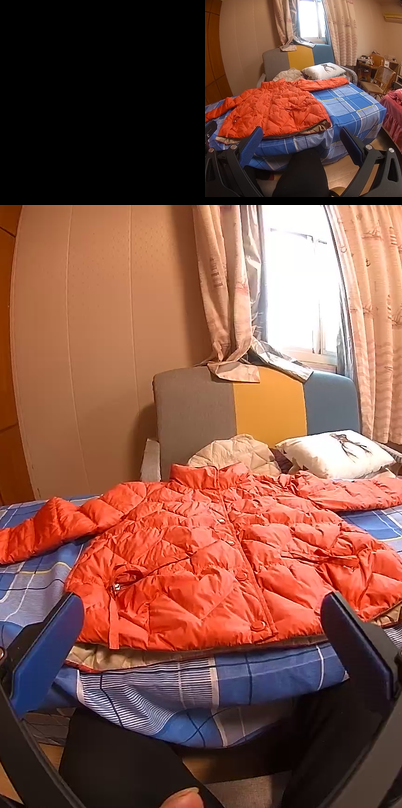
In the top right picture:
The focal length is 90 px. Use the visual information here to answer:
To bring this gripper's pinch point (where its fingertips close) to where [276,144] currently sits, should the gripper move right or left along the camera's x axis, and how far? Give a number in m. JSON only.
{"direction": "left", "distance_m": 0.097}

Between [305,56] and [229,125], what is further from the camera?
[305,56]

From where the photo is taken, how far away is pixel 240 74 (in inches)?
57.80

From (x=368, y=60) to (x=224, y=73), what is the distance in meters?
3.054

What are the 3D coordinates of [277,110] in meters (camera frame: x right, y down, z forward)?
(-0.123, 0.057, 0.419)

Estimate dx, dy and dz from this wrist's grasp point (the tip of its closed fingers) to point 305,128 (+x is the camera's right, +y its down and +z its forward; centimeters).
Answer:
(0.7, 6.9, 19.1)

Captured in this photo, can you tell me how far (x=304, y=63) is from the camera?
135.4 cm

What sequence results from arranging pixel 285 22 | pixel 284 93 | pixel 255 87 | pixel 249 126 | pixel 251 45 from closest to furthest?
pixel 249 126, pixel 284 93, pixel 285 22, pixel 251 45, pixel 255 87

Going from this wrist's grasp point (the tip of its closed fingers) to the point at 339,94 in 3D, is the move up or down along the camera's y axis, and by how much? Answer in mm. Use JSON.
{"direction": "up", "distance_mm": 68}

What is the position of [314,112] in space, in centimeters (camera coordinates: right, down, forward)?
(4.6, 5.5, 37.0)

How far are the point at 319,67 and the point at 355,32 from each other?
1227 mm

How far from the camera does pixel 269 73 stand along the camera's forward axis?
1.267 m

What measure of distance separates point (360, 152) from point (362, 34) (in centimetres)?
249.4

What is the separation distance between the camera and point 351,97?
0.547 m

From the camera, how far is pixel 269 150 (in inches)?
11.58

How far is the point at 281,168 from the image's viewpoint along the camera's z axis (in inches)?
15.88

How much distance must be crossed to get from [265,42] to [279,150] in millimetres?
1657

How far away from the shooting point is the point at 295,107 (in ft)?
1.432

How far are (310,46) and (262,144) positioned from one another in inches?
56.75

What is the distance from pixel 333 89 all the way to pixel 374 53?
216.7cm

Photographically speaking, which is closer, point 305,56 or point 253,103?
point 253,103

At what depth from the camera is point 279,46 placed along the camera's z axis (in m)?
1.280

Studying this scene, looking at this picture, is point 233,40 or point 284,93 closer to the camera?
point 284,93

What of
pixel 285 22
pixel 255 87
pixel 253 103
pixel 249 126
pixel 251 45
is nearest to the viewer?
pixel 249 126

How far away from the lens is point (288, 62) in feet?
4.241

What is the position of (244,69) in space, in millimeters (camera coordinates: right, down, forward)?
(-1118, -560, 1453)

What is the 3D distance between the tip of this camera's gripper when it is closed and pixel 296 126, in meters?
0.223
